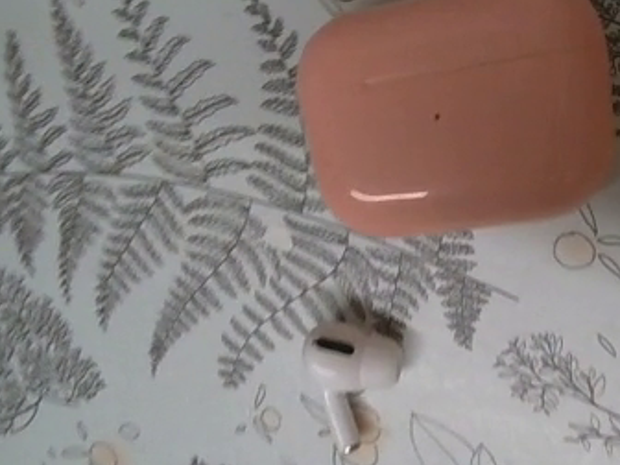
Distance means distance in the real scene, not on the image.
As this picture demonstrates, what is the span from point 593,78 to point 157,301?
0.121 meters

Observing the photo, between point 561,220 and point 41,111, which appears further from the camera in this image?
point 41,111

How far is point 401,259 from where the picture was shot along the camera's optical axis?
161 mm

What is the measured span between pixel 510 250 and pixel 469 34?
0.155 feet

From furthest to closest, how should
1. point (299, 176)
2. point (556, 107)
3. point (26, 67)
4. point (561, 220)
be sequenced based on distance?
point (26, 67) → point (299, 176) → point (561, 220) → point (556, 107)

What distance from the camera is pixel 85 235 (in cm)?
19.7

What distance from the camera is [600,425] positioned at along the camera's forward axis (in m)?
0.148

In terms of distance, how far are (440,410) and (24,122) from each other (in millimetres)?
128

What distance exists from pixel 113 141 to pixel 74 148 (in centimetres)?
1.2

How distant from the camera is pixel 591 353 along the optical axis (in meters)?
0.146

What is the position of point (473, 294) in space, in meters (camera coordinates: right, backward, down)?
(0.036, -0.155, 0.013)

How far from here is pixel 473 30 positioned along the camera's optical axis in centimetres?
12.6

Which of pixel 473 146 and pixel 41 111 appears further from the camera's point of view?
pixel 41 111

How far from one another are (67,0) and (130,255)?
0.062 metres

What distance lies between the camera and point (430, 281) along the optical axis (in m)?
0.159

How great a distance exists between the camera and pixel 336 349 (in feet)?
0.515

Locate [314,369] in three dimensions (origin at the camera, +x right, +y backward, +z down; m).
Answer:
(0.001, -0.159, 0.030)

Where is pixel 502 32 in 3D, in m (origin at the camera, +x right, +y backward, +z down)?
(0.033, -0.124, -0.035)

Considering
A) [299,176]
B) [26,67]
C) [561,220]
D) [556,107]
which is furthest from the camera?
[26,67]

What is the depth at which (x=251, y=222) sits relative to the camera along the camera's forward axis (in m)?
0.175

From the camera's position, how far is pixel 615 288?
142 millimetres

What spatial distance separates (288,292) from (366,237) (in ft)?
0.081

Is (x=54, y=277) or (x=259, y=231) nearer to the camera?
(x=259, y=231)
